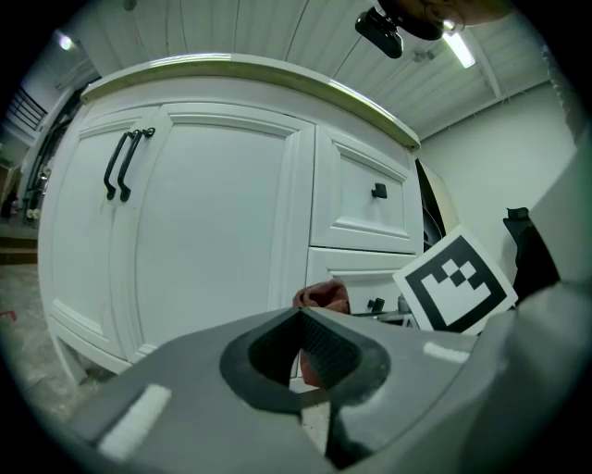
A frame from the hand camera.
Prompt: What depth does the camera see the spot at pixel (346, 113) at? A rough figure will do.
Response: Around 251 mm.

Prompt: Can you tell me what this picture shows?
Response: A wide-angle view past a grey gripper shows a white cabinet with black hardware, with a black-and-white square marker to the right.

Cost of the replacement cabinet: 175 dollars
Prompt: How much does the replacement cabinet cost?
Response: The replacement cabinet costs 175 dollars.

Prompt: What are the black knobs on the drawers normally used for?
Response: Pulling the drawers open

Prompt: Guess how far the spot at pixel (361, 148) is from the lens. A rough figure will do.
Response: I'd say 245 mm.

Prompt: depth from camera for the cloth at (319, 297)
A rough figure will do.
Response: Roughly 155 mm from the viewpoint.

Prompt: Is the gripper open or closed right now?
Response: The gripper looks at least partly open, with a gap between its fingers.

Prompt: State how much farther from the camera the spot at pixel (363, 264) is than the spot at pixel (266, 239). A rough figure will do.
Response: Close to 38 mm.

